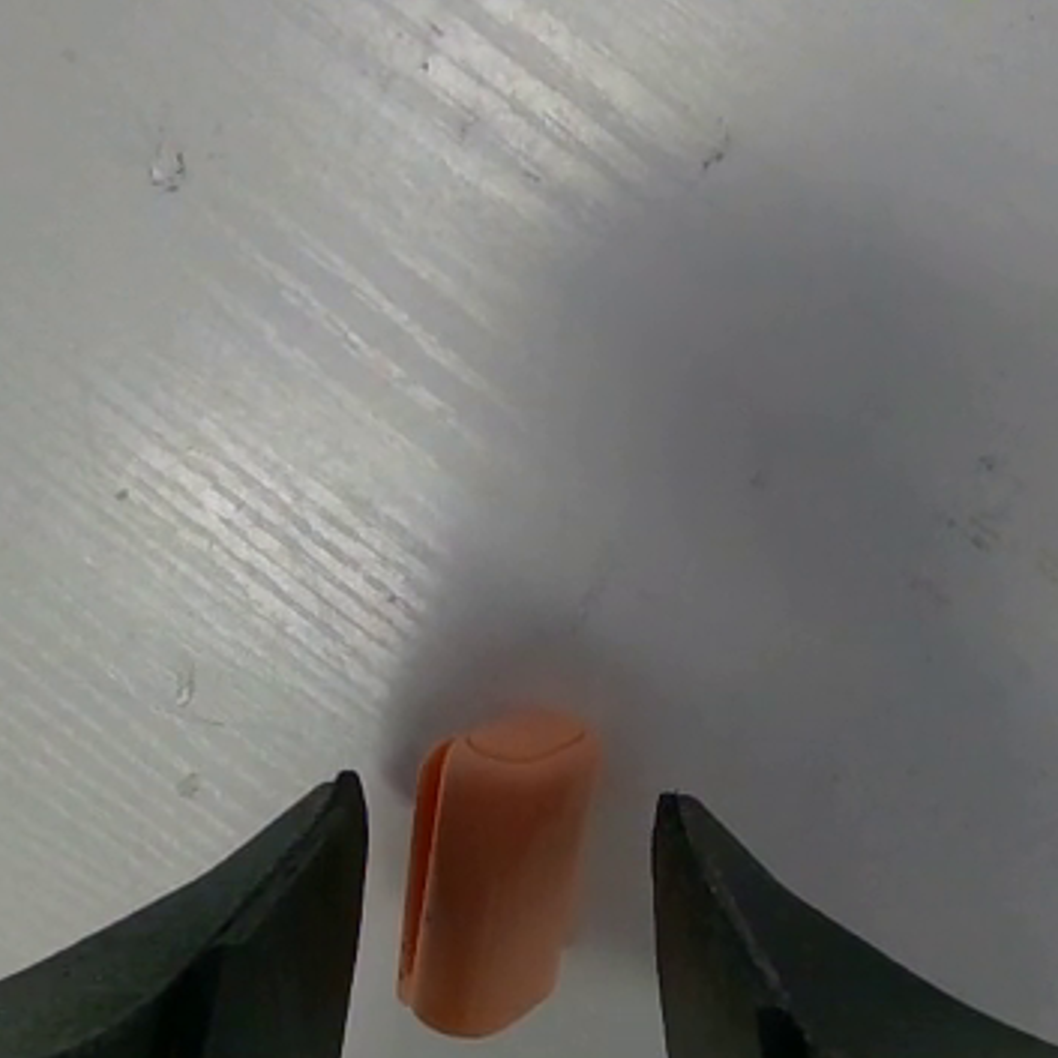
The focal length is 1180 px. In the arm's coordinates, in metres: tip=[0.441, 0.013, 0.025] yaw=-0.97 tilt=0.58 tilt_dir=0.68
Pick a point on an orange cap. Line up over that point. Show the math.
Orange cap: pixel (496, 909)
Where the gripper would land: (509, 815)
Offset right in the picture ≈ -0.001 m
Offset up in the picture ≈ -0.010 m
Picture right, in the arm's axes = (cos(yaw), sin(yaw)) = (cos(-0.97), sin(-0.97)) = (0.565, -0.825)
Picture up, in the arm's axes = (-sin(yaw), cos(yaw)) = (0.825, 0.565)
Move = offset right × picture right + offset up × picture up = -0.001 × (0.565, -0.825) + (-0.010) × (0.825, 0.565) = (-0.009, -0.005) m
Target = tip + move = (0.441, 0.013) + (-0.009, -0.005) = (0.432, 0.008) m
Distance to move = √((-0.009)² + (-0.005)²) = 0.010 m
Already lined up (within 0.02 m)? 0.010 < 0.02, so yes
